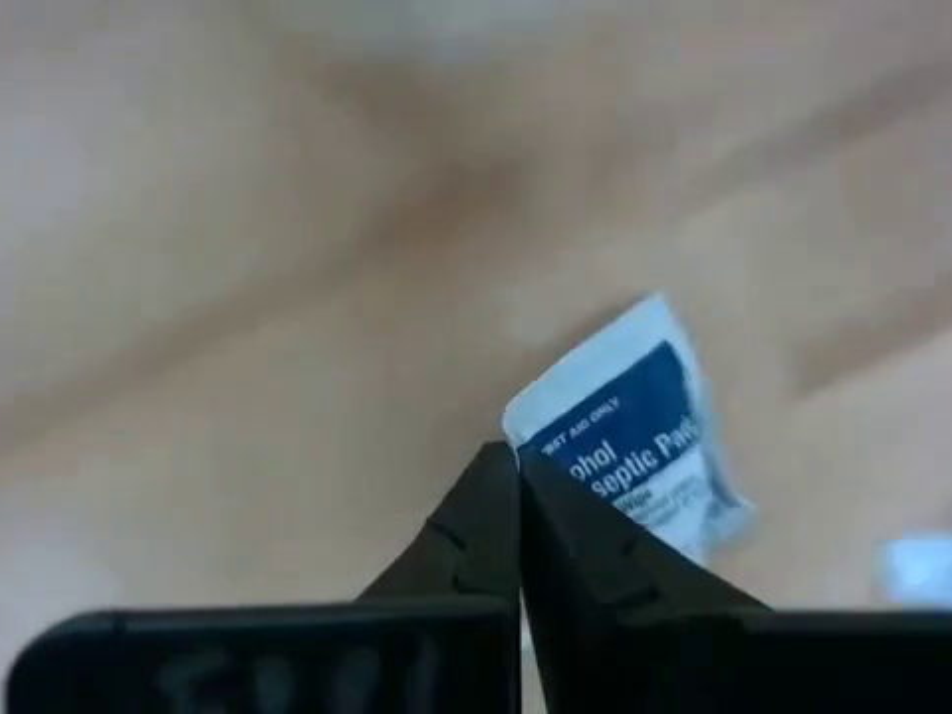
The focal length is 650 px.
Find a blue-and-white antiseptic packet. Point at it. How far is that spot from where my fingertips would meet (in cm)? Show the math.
Where the fingertips would meet: pixel (523, 475), depth: about 11.0 cm
Blue-and-white antiseptic packet: pixel (613, 413), depth: about 12.0 cm
Ahead = object depth - fingertip depth = 12.0 - 11.0 = 1.0 cm
Right of the fingertips: about 1.8 cm
Down from the fingertips: about -1.0 cm
Total distance = sqrt(ahead^2 + right^2 + down^2) = sqrt(1.0^2 + 1.8^2 + (-1.0)^2) = 2.3 cm
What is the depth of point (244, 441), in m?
0.120
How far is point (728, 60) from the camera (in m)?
0.122
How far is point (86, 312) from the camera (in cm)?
11.6
